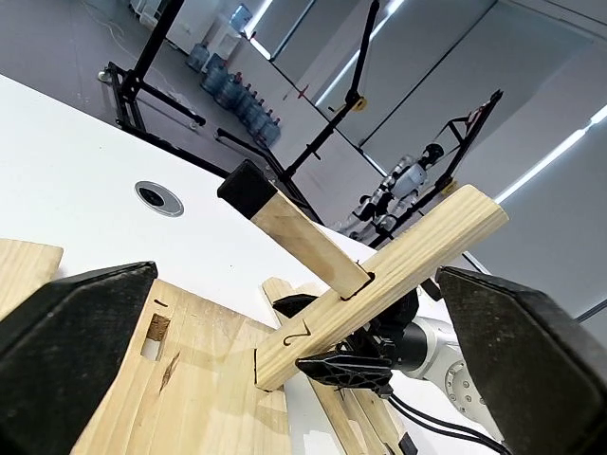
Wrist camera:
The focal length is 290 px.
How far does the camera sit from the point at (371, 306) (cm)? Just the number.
20.9
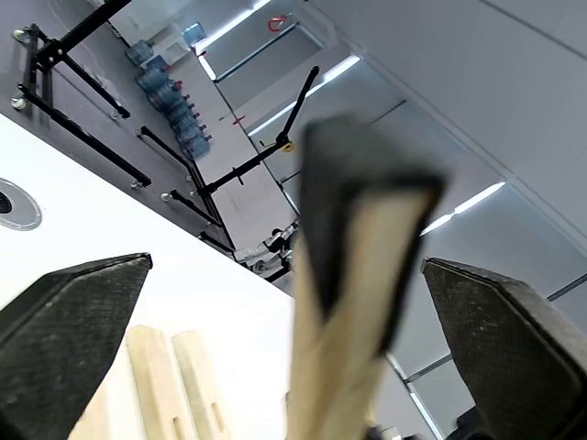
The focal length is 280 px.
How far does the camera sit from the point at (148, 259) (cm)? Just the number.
9.4
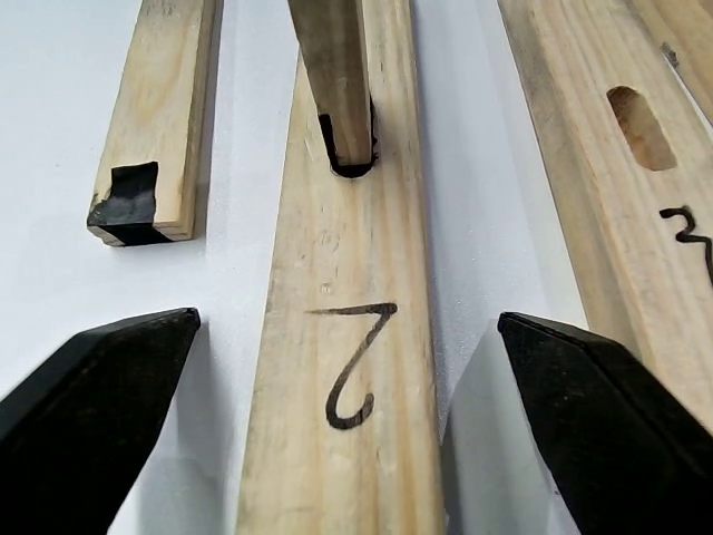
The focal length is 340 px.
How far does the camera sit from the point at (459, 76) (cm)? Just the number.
13.7
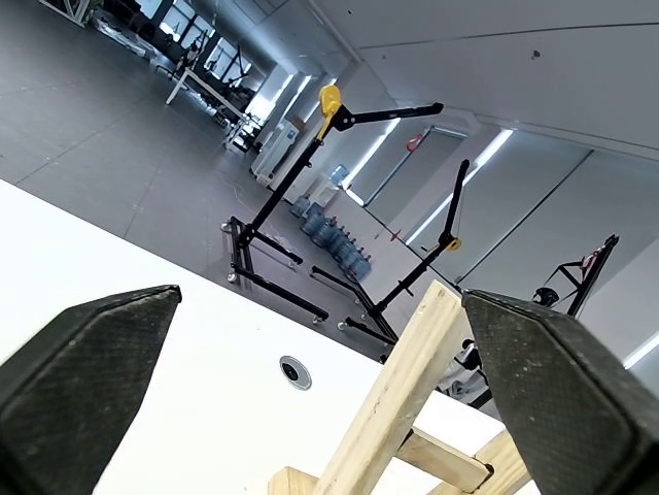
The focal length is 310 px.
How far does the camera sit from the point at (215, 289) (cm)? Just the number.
47.0
